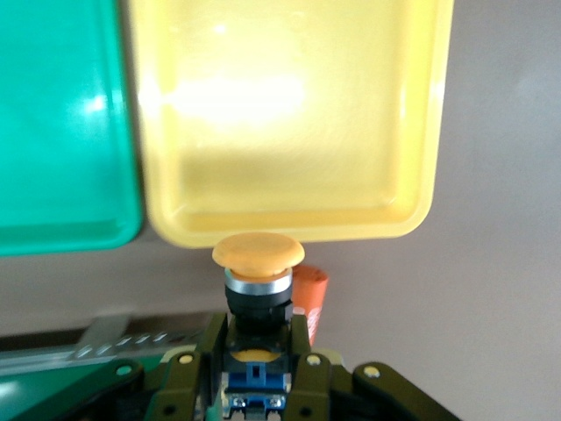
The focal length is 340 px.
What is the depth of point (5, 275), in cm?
30.7
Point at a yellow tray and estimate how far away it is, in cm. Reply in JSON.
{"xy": [291, 113], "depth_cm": 31.8}
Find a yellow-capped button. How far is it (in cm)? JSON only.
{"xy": [254, 254], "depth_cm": 13.9}
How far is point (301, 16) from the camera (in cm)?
30.0
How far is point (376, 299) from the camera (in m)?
0.384
